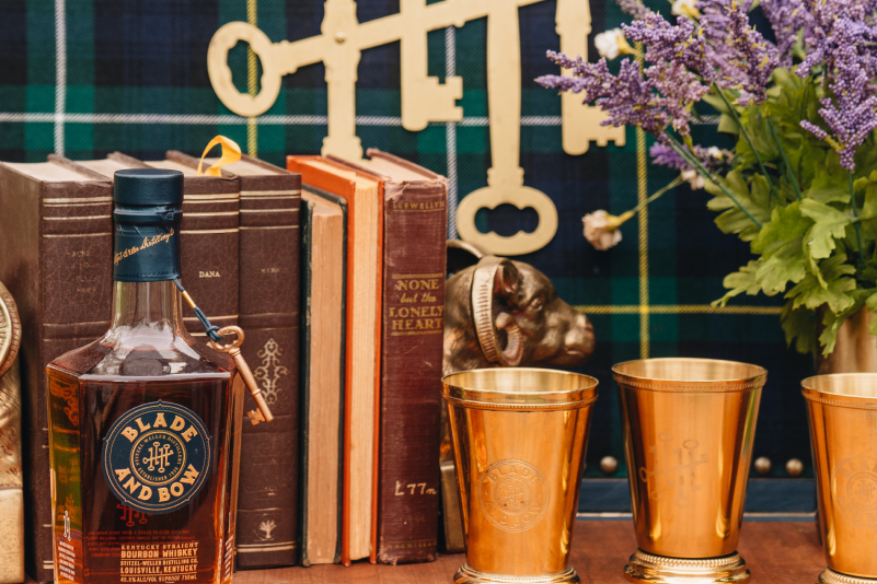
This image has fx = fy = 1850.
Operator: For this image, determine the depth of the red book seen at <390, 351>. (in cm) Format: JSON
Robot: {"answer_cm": 94}
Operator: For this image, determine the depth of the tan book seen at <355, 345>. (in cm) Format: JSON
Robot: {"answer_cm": 94}
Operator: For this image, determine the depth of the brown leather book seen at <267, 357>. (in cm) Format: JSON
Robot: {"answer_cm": 93}
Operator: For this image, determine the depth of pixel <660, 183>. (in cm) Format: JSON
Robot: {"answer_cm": 110}
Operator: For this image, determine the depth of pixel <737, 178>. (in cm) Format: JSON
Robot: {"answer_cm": 101}
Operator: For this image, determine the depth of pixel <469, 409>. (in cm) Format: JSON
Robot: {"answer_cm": 90}
